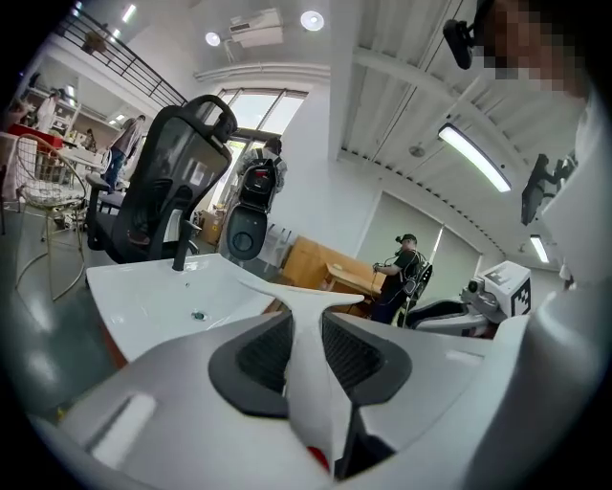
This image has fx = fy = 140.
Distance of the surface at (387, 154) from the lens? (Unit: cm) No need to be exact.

Roughly 213cm.

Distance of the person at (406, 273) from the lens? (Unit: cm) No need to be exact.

Roughly 143cm.

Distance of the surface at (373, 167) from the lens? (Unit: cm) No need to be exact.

Roughly 257cm.

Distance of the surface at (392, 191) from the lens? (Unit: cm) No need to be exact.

Roughly 256cm.

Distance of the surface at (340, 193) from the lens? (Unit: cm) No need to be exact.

Roughly 268cm.

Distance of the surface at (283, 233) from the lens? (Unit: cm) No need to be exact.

Roughly 261cm.

